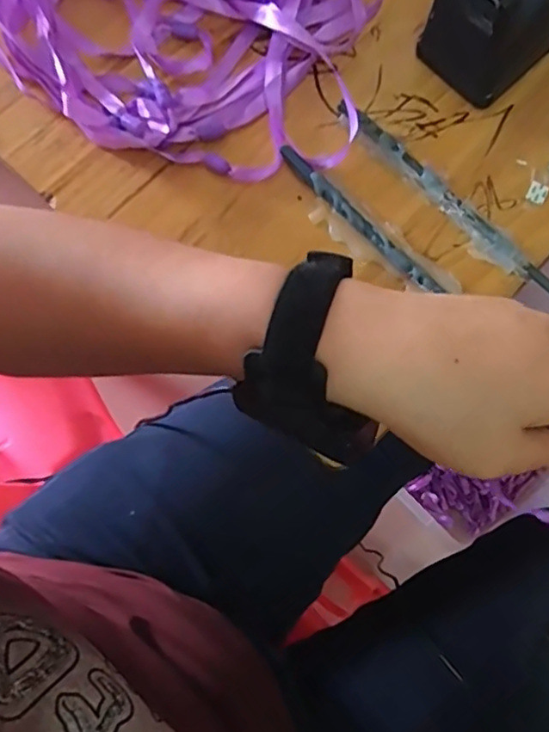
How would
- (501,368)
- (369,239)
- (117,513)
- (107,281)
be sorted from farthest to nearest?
(117,513) → (369,239) → (107,281) → (501,368)

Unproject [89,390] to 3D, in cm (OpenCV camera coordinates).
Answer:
(-23.2, 3.5, 82.3)

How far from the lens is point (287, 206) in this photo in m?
0.368

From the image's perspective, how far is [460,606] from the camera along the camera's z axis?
46.4 cm

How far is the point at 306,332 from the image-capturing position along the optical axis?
0.236m

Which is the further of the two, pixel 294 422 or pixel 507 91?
pixel 507 91

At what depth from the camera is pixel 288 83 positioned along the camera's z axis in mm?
385

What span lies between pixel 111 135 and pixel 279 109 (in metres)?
0.098

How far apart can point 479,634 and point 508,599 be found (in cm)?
4.0

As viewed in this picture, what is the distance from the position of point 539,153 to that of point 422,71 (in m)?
0.089

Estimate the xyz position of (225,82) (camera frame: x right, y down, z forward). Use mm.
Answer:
(-27, -172, 396)

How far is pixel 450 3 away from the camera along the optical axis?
1.119 feet

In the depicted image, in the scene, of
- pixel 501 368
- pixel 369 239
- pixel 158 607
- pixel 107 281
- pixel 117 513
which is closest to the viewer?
pixel 501 368

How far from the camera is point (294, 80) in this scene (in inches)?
15.30

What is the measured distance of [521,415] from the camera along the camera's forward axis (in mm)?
231

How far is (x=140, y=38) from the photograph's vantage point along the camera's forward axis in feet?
1.303

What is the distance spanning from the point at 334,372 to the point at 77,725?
0.170 m

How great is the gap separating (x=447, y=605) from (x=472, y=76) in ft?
1.275

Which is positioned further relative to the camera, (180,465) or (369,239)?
(180,465)

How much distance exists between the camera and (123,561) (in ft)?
1.452

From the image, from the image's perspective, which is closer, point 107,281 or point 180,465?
point 107,281

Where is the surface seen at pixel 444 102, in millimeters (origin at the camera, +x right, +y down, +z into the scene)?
(107, -162, 378)
